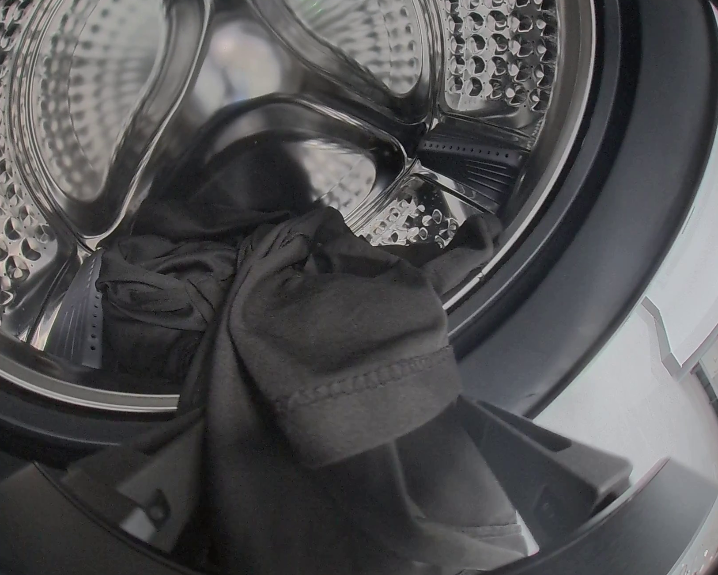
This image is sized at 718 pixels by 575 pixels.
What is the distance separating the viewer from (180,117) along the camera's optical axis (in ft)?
0.438

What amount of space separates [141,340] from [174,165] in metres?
0.156

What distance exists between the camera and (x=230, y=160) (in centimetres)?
17.8

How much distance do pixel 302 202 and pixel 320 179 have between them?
0.038 m

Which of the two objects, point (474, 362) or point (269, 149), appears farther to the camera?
point (269, 149)

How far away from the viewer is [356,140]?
0.250 meters

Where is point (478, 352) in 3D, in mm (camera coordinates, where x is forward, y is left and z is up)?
(110, -62, -34)

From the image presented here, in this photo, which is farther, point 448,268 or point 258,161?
point 258,161

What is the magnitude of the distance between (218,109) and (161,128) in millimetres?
54

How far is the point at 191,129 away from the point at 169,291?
14.6cm

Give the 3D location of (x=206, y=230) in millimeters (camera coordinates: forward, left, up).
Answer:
(157, 120, 45)

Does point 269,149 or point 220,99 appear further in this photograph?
point 269,149

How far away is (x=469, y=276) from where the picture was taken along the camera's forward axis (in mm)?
125

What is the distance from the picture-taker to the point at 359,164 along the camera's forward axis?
27.4cm

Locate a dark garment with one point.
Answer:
(339, 360)

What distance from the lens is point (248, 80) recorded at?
0.479 ft

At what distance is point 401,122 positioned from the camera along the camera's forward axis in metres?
0.262

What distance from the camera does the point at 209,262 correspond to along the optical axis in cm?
14.6
